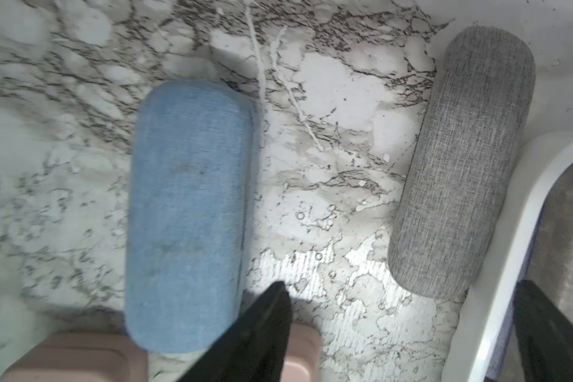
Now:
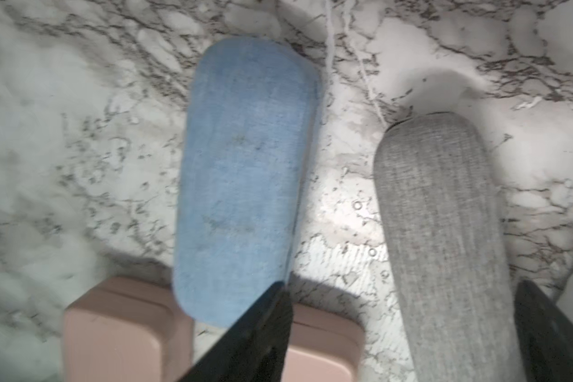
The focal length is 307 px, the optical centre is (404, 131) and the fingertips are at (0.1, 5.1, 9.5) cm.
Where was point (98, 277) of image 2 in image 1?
[36, 339]
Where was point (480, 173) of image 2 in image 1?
[400, 170]
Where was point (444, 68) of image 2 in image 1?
[359, 88]
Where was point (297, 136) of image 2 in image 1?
[237, 157]
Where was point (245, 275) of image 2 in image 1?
[198, 293]
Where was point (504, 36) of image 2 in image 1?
[403, 58]
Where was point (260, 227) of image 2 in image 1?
[209, 244]
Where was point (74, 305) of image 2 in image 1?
[12, 369]
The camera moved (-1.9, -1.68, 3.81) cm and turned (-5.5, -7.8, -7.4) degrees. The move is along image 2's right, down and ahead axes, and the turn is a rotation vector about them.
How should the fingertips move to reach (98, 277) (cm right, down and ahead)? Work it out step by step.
Match in image 1: (36, 339)
Lens distortion: small, but non-square pixels can throw off triangulation
Depth ≈ 21.1 cm
Right of the camera ≈ -21.1 cm
Down from the camera ≈ 9.4 cm
From the fingertips = (right, down, depth) - fingertips = (-21.1, 9.4, 21.1) - (0.1, 5.1, 9.5) = (-21.2, 4.3, 11.6) cm
Between the fingers? no
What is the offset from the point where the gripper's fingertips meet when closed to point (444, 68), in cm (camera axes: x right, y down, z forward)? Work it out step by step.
Match in image 1: (359, 88)
Lens distortion: small
Corrected for the turn = (359, 88) rotated by (5.5, 7.8, 7.4) degrees = (408, 55)
Disparity in x = 408 - 444 = -36 px
Pixels from centre = 408 - 404 = 4 px
Depth = (focal length × move right - pixels from centre × move ahead) / disparity = (307 × (-1.9) - 4 × 3.81) / (-36) = (-583.3 - 15.24) / (-36) = -598.54 / (-36) = 16.6 cm
Right of the camera ≈ 2.2 cm
Down from the camera ≈ -3.2 cm
From the fingertips = (right, down, depth) - fingertips = (2.2, -3.2, 16.6) - (0.1, 5.1, 9.5) = (2.1, -8.3, 7.1) cm
Between the fingers? no
